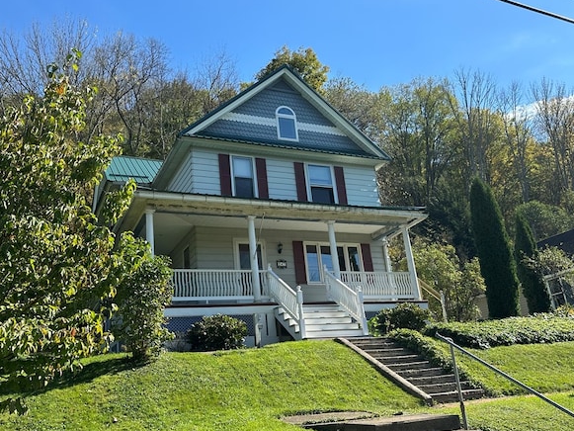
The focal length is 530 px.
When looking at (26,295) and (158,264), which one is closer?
(26,295)

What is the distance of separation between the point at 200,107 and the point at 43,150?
112 feet

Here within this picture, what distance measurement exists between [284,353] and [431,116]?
38.3m

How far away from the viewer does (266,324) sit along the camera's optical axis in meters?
14.7

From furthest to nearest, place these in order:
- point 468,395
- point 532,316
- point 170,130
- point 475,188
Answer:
1. point 170,130
2. point 475,188
3. point 532,316
4. point 468,395

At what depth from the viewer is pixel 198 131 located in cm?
1773

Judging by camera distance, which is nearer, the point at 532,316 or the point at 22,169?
the point at 22,169

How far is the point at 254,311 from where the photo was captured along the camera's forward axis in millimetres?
14650

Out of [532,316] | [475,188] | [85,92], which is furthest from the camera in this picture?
[475,188]

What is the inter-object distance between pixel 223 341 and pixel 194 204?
14.6 ft

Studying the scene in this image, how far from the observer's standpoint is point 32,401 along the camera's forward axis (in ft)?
25.6

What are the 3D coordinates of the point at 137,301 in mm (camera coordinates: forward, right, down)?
(9958, -2810, 1610)

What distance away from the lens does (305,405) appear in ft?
28.3

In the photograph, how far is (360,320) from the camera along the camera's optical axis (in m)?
14.2

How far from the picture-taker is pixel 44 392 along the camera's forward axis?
8.12 metres

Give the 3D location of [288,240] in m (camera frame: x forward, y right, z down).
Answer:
(18.64, 0.07, 0.89)

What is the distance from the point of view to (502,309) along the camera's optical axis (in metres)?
20.6

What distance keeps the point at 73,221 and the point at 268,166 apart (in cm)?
1343

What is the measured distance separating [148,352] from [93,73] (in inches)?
977

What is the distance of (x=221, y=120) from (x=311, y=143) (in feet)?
11.5

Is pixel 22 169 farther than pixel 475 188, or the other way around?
pixel 475 188

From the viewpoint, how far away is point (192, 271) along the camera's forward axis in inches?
577

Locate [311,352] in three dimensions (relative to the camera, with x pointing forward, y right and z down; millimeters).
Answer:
(11218, 523, 2900)
